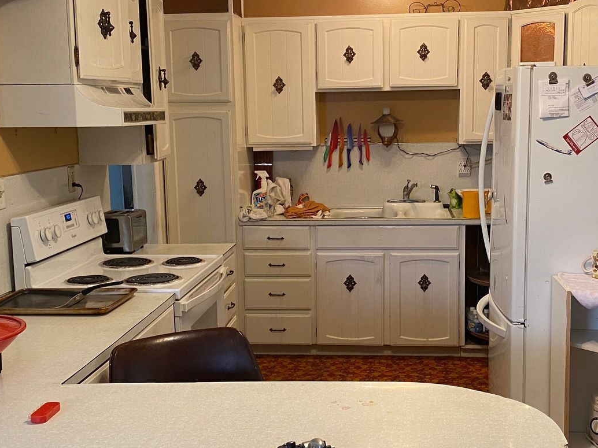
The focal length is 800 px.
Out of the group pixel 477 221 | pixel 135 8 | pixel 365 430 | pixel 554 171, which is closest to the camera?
pixel 365 430

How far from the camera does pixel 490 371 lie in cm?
375

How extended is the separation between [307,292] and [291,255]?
26cm

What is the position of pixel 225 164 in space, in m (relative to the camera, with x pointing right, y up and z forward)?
(-0.44, 0.36, 4.86)

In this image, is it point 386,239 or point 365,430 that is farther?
point 386,239

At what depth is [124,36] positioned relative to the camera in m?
3.44

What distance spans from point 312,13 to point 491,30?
1135mm

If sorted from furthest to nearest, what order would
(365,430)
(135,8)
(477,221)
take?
(477,221), (135,8), (365,430)

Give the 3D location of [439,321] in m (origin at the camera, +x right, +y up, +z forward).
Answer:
(0.87, -0.60, 4.88)

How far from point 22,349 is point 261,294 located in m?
2.79

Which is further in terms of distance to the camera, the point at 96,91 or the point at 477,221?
the point at 477,221

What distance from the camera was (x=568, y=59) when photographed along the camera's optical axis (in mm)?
4640

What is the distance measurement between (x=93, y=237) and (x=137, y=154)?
1.40 feet

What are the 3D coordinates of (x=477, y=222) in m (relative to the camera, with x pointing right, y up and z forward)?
(1.07, 0.01, 4.76)

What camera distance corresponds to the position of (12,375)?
205cm

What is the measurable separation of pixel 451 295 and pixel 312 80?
159 centimetres

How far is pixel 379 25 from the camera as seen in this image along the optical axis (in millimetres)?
4964

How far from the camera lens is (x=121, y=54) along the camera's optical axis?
3398mm

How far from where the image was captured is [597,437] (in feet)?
9.35

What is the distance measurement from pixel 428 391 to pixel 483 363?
3.19 metres

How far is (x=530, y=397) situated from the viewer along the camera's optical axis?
9.93 ft

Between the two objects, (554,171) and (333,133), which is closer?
(554,171)

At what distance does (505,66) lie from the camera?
4.94 metres
